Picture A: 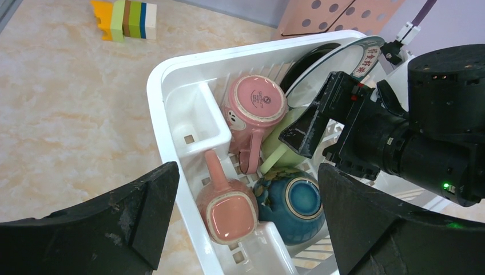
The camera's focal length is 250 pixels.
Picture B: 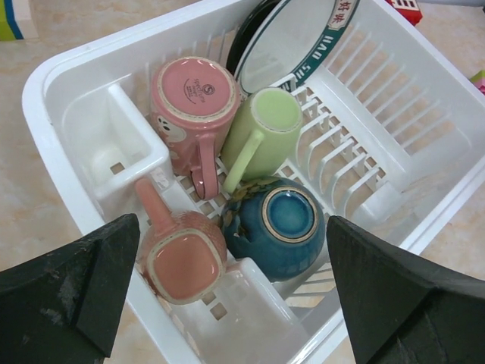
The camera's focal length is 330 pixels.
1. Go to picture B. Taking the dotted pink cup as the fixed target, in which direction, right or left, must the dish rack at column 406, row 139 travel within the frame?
left
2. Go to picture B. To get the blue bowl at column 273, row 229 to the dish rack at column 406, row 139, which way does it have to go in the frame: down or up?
up
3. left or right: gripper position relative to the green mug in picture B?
left
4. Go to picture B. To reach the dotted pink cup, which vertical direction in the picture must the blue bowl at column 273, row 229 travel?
up
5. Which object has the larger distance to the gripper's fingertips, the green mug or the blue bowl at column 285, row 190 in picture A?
the green mug
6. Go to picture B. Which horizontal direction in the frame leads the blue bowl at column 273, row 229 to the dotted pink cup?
left
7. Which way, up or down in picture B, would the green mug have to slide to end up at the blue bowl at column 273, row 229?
down
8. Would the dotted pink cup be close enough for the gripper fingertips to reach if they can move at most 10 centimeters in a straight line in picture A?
no
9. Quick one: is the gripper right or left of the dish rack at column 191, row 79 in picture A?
right
